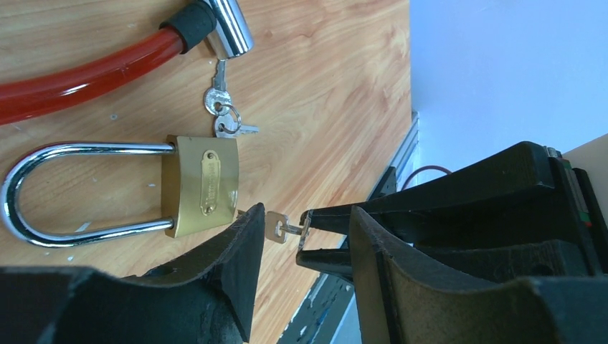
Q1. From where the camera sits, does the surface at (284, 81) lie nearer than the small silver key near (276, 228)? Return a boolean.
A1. False

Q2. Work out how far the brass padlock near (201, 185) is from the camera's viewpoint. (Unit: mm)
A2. About 176 mm

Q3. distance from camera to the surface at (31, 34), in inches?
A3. About 4.6 in

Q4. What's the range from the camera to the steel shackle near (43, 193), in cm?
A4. About 12.7 cm

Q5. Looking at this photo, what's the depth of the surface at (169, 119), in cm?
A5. About 17.2 cm

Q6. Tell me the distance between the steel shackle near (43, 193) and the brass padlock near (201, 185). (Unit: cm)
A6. About 6.9 cm

